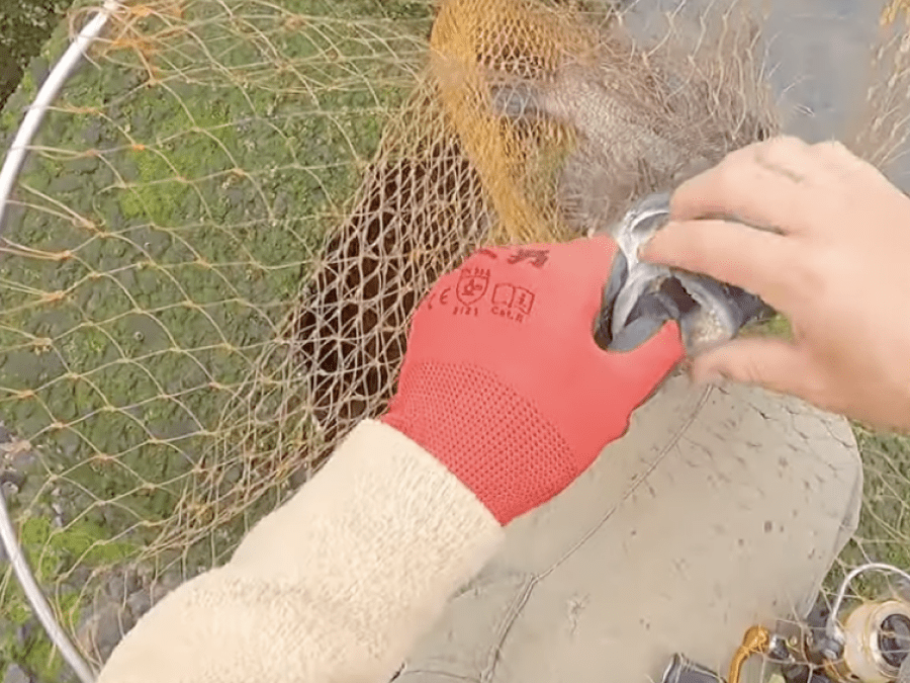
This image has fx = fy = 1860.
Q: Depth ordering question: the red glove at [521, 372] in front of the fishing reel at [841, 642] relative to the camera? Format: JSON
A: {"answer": true}
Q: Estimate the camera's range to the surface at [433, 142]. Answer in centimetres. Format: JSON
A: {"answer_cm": 94.5}
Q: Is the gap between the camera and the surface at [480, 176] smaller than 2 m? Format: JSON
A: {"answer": true}
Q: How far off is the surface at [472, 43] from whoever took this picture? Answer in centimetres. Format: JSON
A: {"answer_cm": 92.6}
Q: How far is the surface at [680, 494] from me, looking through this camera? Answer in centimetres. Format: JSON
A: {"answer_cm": 91.9}
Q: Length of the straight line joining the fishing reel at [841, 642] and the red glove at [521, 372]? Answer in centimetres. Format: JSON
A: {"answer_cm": 26.0}
